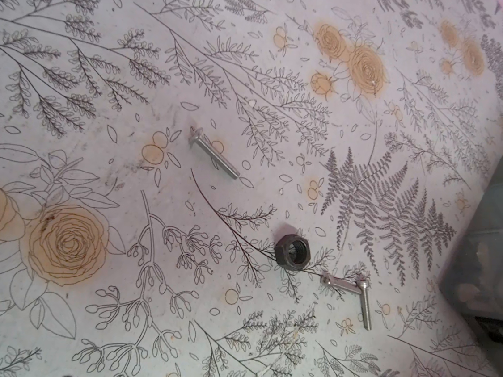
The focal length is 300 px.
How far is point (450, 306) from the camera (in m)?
0.266
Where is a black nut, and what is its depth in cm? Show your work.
Location: (293, 246)
Opposite edges: (274, 252), (310, 252)
Size in pixels = 310 - 274 = 36 px
True size ≈ 2.4 cm
Depth = focal length · true size / size in pixels = 300 · 2.4 / 36 = 20.0 cm
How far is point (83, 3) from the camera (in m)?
0.172
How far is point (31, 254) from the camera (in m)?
0.149
